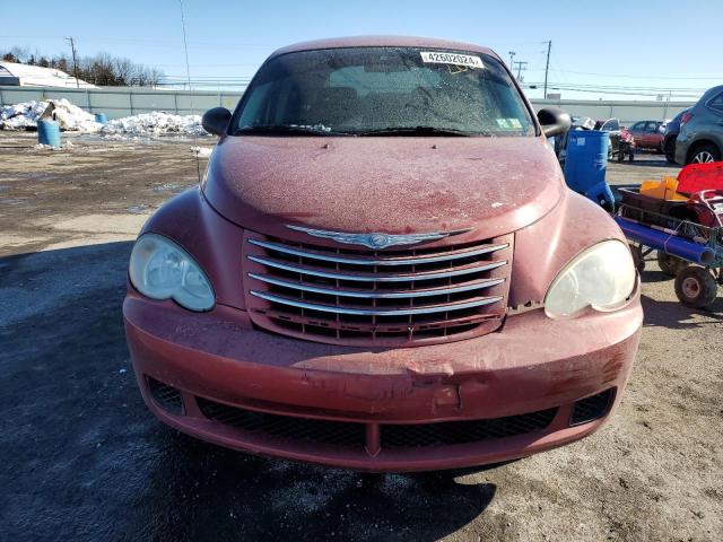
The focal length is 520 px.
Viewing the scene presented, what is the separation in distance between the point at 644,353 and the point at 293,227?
8.79 ft

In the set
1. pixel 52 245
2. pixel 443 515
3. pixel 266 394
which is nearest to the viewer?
pixel 266 394

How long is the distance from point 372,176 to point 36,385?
7.38 feet

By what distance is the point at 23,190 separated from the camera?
9.93m

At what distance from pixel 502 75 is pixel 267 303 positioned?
94.0 inches

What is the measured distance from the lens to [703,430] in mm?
2553

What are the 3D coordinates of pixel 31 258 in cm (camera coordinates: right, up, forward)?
(-339, 13, 534)

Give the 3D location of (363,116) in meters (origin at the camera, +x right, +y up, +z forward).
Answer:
(0.01, 0.85, 2.88)

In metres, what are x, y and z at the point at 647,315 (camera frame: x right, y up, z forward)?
(2.22, -0.35, 4.04)

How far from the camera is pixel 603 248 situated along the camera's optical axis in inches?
80.1

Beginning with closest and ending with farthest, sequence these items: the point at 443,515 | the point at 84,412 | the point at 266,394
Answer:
the point at 266,394
the point at 443,515
the point at 84,412

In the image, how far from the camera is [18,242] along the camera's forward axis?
19.7ft

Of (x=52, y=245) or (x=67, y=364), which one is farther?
(x=52, y=245)

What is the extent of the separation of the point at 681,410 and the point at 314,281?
219 cm

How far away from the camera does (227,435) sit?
72.2 inches

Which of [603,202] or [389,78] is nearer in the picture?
[389,78]

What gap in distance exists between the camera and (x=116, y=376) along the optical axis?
3008mm

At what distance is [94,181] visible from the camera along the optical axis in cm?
1128

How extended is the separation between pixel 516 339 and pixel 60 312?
352 cm

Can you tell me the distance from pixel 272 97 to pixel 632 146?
58.7 ft

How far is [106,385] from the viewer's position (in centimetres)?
291

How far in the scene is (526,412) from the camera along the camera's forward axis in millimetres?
1749

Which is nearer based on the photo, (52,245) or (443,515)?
(443,515)
